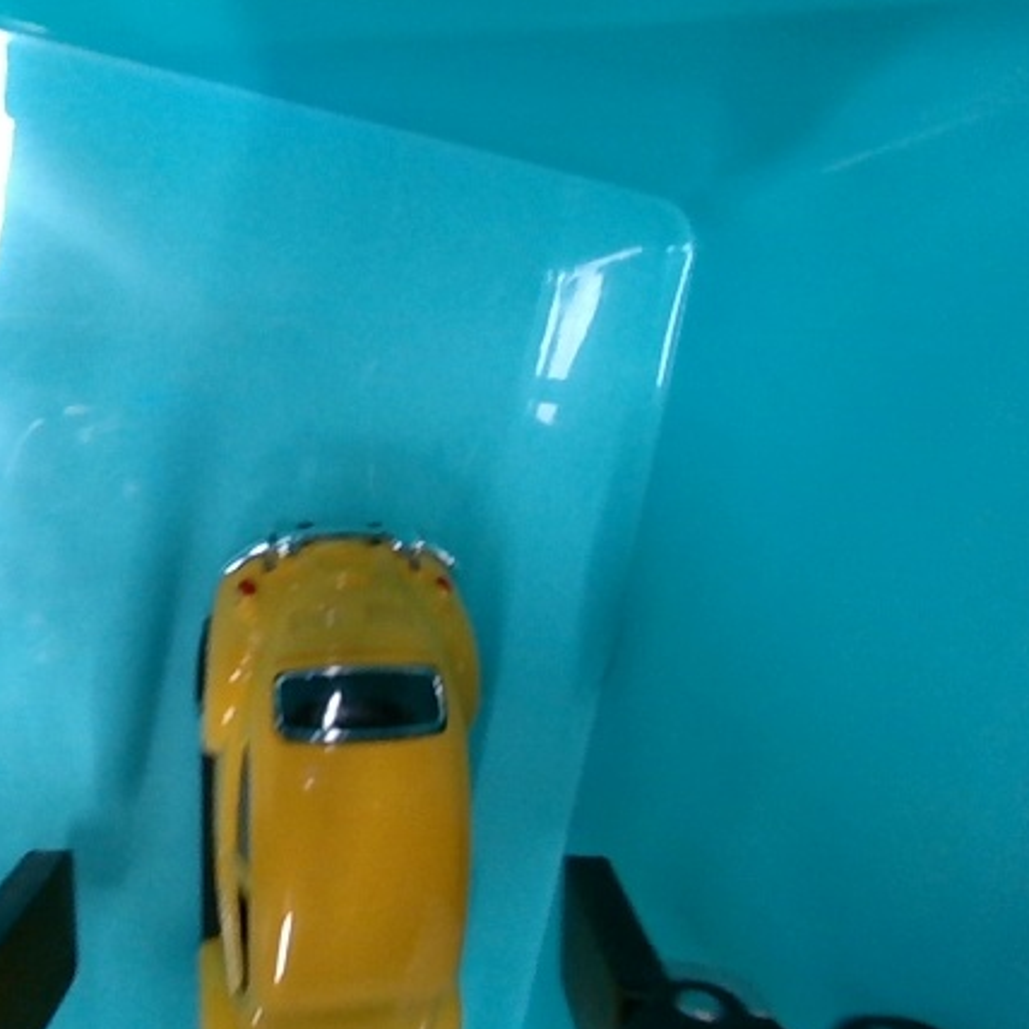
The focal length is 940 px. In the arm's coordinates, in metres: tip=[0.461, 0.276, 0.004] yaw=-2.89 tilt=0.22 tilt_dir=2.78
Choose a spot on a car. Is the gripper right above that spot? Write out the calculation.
Car: at (337, 813)
Where the gripper would land: (321, 884)
Gap right in the picture ≈ -0.001 m
Gap up in the picture ≈ 0.031 m
Picture right, in the arm's axes = (cos(yaw), sin(yaw)) = (cos(-2.89), sin(-2.89)) = (-0.969, -0.249)
Picture up, in the arm's axes = (-sin(yaw), cos(yaw)) = (0.249, -0.969)
Move = gap right · picture right + gap up · picture up = -0.001 · (-0.969, -0.249) + 0.031 · (0.249, -0.969) = (0.009, -0.030) m
New position = tip + move = (0.461, 0.276) + (0.009, -0.030) = (0.470, 0.246) m
Distance to move = √(0.009² + (-0.030)²) = 0.031 m
Lined up (within 0.02 m)? 0.031 ≥ 0.02, so no
